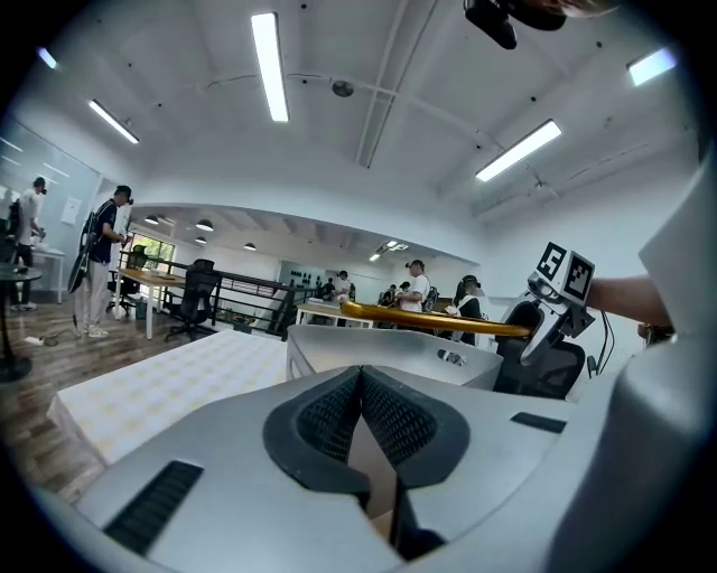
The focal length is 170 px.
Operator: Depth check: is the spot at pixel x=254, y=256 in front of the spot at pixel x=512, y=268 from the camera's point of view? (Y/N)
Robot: N
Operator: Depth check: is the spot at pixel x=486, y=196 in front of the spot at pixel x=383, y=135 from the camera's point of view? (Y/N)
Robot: N
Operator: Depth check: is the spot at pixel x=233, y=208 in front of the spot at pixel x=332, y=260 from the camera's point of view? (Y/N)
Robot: Y
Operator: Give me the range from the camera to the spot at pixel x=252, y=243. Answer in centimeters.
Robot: 521 centimetres
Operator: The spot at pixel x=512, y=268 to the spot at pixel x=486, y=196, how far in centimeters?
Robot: 174 centimetres
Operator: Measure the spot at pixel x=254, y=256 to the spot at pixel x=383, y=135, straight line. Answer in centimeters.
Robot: 515 centimetres
